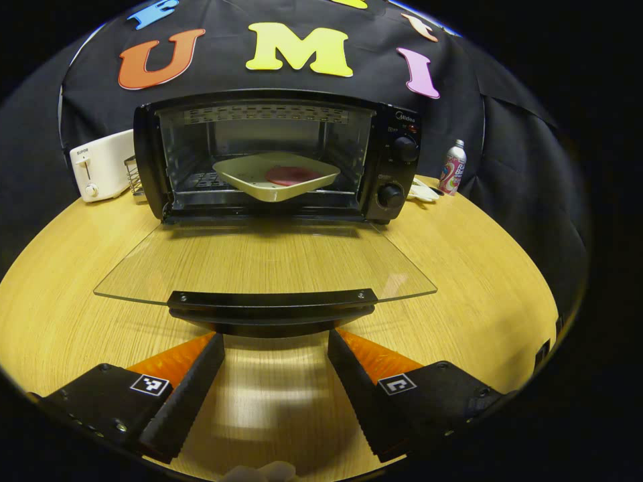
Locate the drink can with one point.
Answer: (x=453, y=167)
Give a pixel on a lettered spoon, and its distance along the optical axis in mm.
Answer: I can't find the lettered spoon in this picture.
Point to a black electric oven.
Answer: (x=388, y=167)
